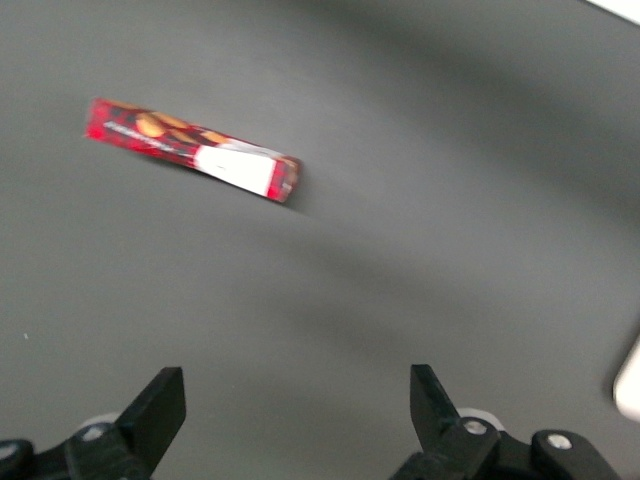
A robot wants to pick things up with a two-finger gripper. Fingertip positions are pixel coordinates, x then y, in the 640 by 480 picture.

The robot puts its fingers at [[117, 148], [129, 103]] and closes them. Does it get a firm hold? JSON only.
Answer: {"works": false, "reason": "off_balance"}

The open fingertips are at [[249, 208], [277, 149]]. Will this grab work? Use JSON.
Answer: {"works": false, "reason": "off_balance"}

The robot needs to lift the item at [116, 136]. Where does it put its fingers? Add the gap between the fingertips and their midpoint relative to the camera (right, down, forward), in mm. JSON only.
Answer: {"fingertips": [[191, 174], [203, 128]], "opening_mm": 51, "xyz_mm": [-136, -102, 422]}

